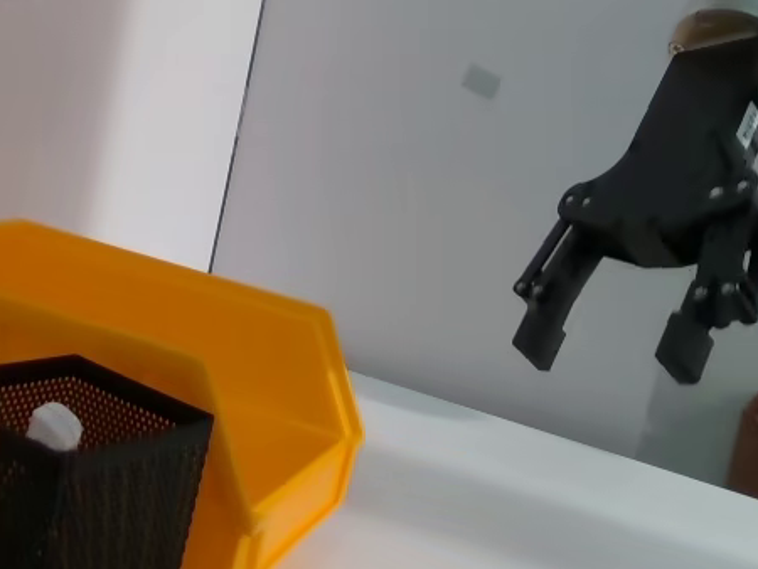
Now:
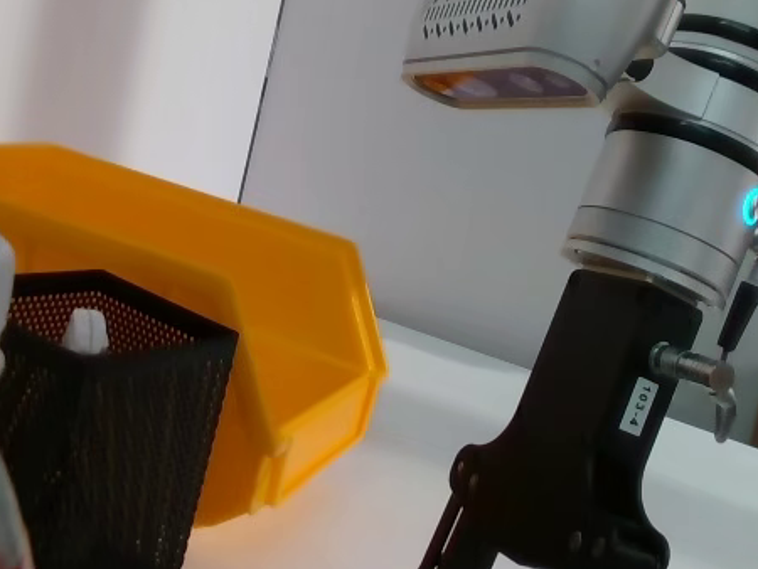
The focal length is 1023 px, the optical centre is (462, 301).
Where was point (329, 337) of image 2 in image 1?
[304, 405]
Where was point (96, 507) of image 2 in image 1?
out of view
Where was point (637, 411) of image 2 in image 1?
moved
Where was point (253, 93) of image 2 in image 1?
[224, 153]
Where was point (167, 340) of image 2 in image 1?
[143, 425]
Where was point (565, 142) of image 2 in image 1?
[532, 194]
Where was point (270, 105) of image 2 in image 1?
[239, 165]
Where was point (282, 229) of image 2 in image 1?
[254, 300]
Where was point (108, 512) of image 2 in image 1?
out of view
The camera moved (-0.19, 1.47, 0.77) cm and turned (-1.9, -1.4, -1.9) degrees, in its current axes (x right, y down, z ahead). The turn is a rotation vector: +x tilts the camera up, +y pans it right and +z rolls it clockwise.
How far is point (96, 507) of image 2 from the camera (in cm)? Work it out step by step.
Match in image 1: out of view, so can't triangulate
Depth by eye ≈ 33.3 cm
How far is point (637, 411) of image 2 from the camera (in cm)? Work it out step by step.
Match in image 1: it moved, so can't triangulate
Depth by eye ≈ 31.6 cm
